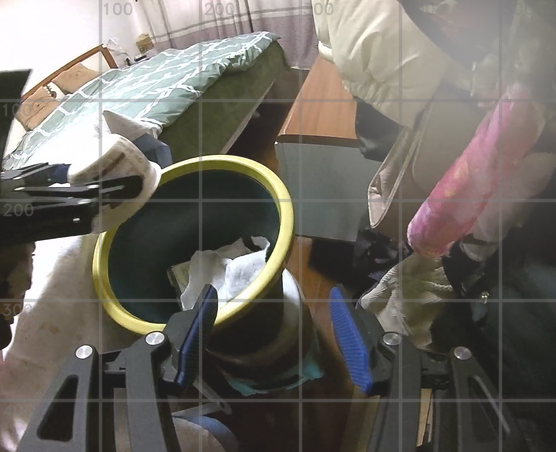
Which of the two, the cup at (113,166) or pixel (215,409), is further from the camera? pixel (215,409)
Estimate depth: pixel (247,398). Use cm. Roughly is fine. ~66 cm
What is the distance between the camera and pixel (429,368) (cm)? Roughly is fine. ~6 cm
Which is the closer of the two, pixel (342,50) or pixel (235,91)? pixel (342,50)
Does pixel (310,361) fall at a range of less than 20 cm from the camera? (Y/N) N
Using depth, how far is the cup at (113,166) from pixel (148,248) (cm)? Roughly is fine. ~18 cm
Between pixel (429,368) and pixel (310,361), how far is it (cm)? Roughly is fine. ~52 cm
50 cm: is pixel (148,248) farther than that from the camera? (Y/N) N
